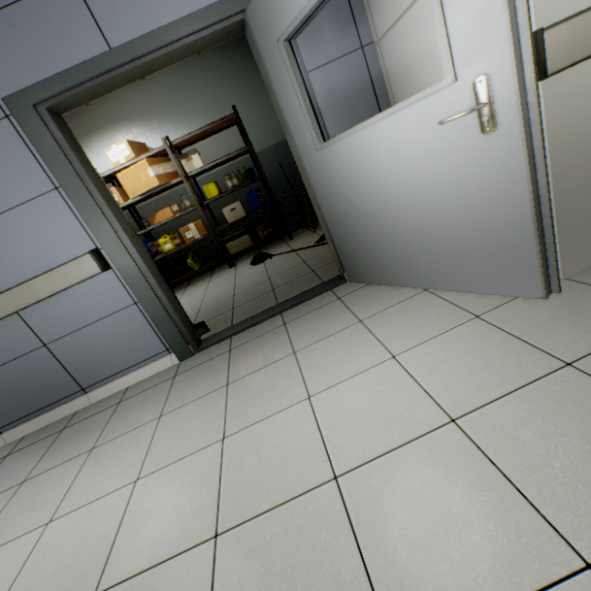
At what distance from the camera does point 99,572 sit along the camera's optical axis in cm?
124

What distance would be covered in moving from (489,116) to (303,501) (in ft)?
5.59

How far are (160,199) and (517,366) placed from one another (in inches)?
237

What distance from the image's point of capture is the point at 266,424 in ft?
5.24

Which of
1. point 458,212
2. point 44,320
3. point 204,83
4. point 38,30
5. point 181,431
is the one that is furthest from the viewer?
point 204,83

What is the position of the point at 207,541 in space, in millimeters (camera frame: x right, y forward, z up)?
(-332, 1165, -926)

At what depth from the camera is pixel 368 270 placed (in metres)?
2.44

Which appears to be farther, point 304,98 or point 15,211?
point 15,211

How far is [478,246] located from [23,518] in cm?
291

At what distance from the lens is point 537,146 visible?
129 centimetres

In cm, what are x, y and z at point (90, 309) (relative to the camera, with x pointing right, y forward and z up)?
(-167, 254, -11)

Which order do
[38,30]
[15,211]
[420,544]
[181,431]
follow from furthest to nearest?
[15,211] → [38,30] → [181,431] → [420,544]

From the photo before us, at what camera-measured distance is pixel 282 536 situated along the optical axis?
3.50 feet

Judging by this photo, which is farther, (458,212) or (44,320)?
(44,320)

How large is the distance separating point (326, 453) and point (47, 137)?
2643 millimetres

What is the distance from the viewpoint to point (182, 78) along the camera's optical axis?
17.3 feet

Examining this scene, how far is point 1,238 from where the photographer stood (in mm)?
2287

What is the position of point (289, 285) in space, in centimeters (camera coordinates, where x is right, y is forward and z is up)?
(-6, 341, 10)

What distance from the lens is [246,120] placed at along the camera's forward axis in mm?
5621

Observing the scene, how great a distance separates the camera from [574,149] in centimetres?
143

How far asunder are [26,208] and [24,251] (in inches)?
12.8

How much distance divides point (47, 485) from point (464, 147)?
3.02 metres

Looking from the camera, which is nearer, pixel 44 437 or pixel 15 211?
pixel 15 211
